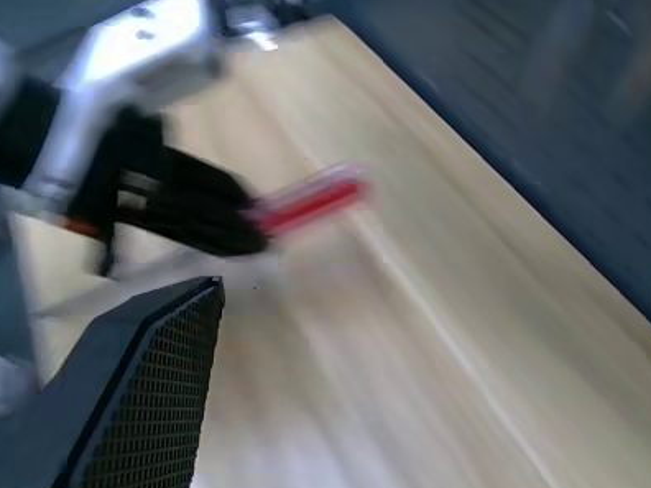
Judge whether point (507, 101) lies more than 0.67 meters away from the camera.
No

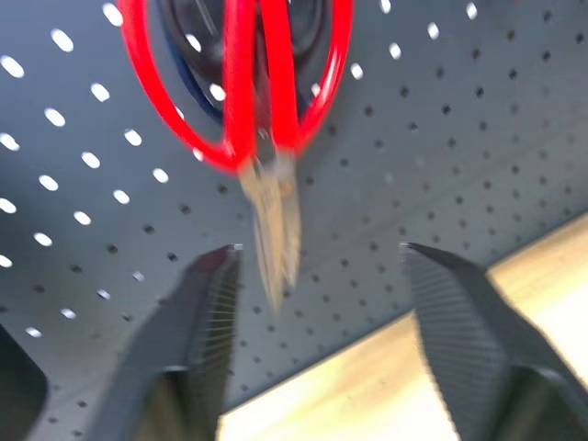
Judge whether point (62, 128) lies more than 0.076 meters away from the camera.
Yes

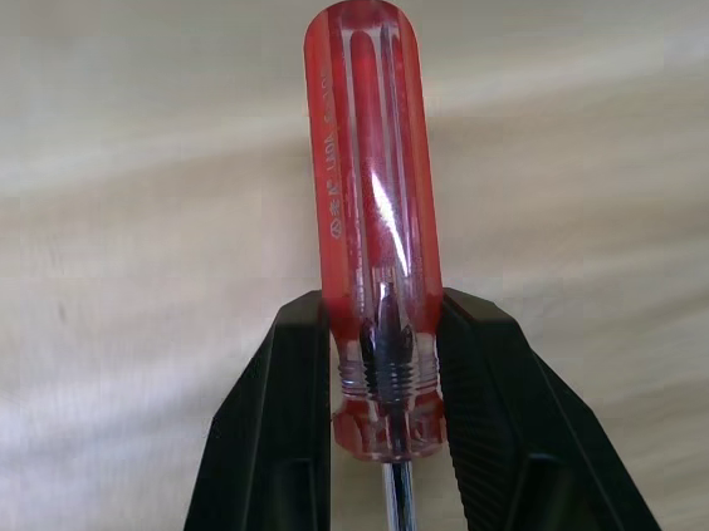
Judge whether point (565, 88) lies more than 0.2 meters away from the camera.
No

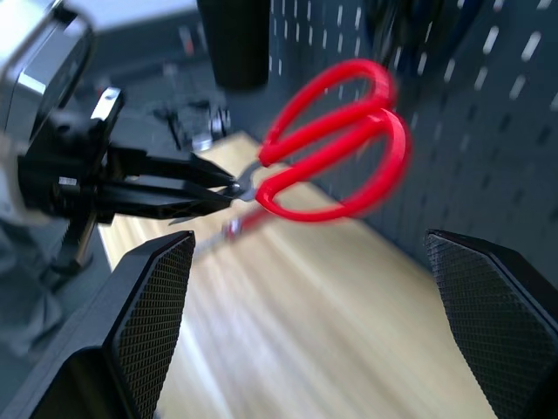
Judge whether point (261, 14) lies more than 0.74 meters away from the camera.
No

